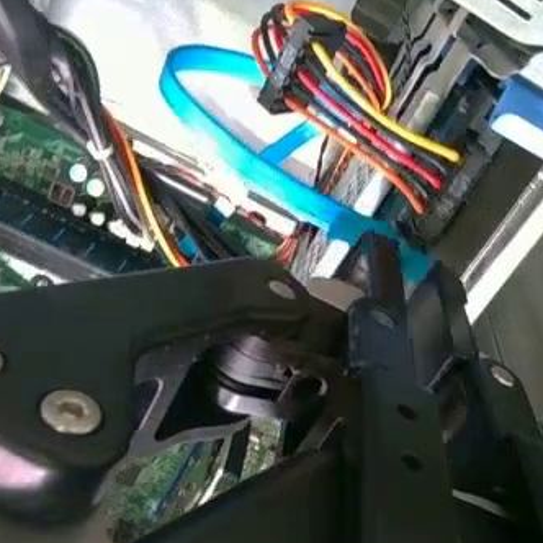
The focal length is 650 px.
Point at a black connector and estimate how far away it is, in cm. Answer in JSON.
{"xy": [308, 30], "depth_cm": 14.5}
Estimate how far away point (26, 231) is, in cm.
29.1
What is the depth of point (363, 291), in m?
0.130
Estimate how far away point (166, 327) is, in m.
0.088
